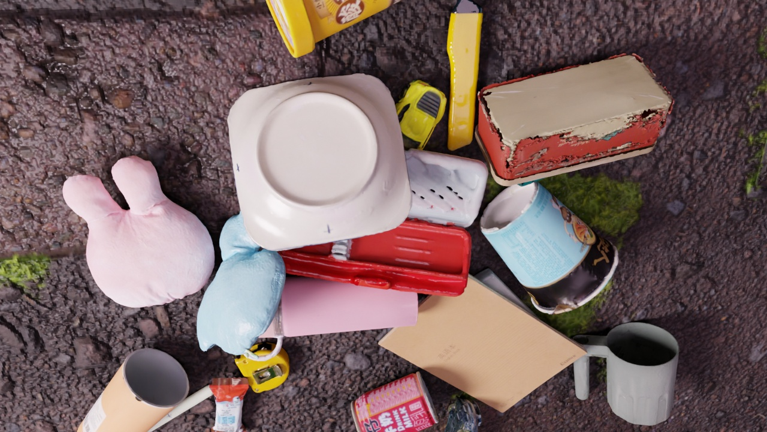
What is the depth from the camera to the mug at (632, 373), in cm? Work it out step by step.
Edges: (573, 372), (676, 372)
True size parallel to the image plane ≈ 13.4 cm
Size in pixels = 676 - 573 = 103 px
Focal length ≈ 550 px
Depth = focal length * true size / size in pixels = 550 * 13.4 / 103 = 71.6 cm
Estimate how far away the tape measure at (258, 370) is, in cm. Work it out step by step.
Edges: (244, 376), (285, 350)
True size parallel to the image plane ≈ 5.8 cm
Size in pixels = sqrt((285 - 244)^2 + (376 - 350)^2) = 49 px
Depth = focal length * true size / size in pixels = 550 * 5.8 / 49 = 65.1 cm
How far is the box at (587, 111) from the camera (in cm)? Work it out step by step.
Edges: (478, 143), (672, 97)
True size parallel to the image plane ≈ 19.4 cm
Size in pixels = sqrt((672 - 478)^2 + (143 - 97)^2) = 199 px
Depth = focal length * true size / size in pixels = 550 * 19.4 / 199 = 53.6 cm
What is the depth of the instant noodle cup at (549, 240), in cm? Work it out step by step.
Edges: (495, 197), (595, 296)
True size parallel to the image plane ≈ 15.3 cm
Size in pixels = sqrt((595 - 495)^2 + (296 - 197)^2) = 141 px
Depth = focal length * true size / size in pixels = 550 * 15.3 / 141 = 59.7 cm
